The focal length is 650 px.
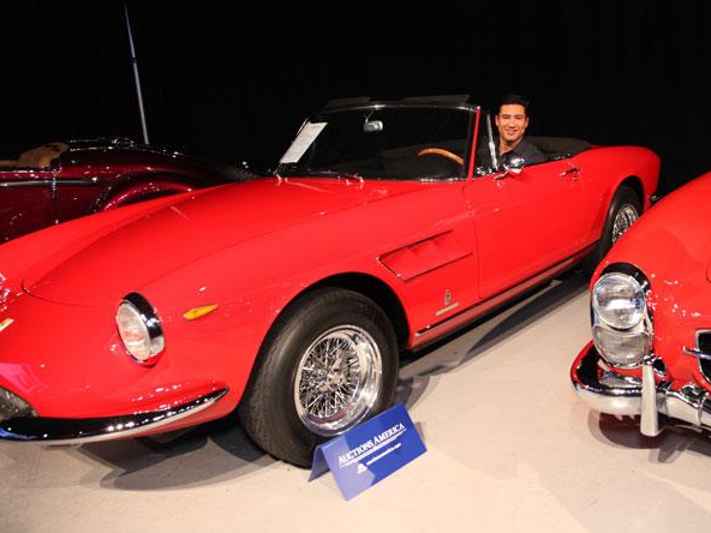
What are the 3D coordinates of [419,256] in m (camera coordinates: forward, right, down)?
(2.60, 0.26, -0.04)

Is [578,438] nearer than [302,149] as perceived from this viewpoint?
Yes

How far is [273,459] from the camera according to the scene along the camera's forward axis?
2499mm

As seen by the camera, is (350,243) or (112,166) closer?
(350,243)

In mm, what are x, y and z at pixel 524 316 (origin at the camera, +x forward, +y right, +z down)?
(3648, 946, 279)

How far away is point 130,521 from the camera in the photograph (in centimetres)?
221

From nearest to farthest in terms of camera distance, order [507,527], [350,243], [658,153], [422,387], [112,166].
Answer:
[507,527] < [350,243] < [422,387] < [112,166] < [658,153]

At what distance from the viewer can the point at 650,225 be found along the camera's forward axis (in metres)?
2.36

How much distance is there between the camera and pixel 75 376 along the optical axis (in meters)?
1.99

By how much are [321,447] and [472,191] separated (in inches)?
51.0

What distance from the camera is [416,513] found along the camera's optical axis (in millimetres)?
2137

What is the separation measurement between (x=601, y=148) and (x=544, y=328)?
4.02 ft

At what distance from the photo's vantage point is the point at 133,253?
8.00ft

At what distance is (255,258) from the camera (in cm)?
220

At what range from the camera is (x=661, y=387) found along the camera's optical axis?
2000mm

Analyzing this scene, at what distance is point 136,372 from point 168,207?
4.09 ft

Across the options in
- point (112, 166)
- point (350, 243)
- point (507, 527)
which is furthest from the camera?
point (112, 166)

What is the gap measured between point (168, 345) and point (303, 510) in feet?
2.42

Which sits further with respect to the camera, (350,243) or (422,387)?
(422,387)

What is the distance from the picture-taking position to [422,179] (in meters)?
2.90

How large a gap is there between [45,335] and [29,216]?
259cm

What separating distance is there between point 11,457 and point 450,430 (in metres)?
1.78

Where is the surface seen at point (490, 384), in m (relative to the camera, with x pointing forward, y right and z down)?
(2.92, 0.61, 0.53)
